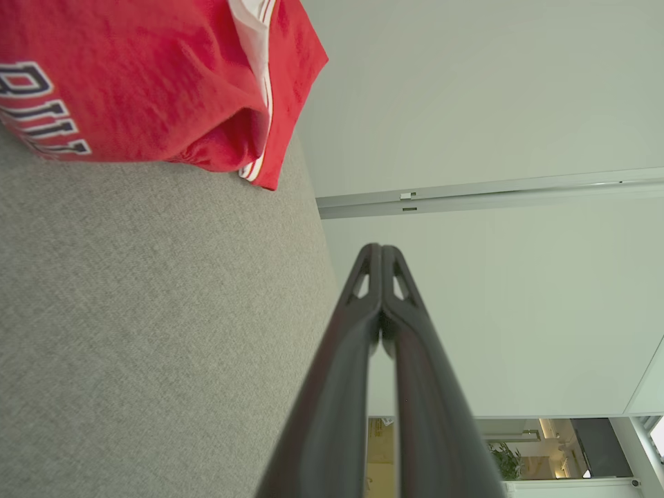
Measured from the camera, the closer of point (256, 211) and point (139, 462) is point (139, 462).
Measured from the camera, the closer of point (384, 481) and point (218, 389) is point (218, 389).
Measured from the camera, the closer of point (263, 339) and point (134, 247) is point (134, 247).
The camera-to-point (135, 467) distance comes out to 14.7 centimetres.
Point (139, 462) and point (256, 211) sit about 17.3 centimetres from each other.
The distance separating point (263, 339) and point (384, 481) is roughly 134.1 centimetres.
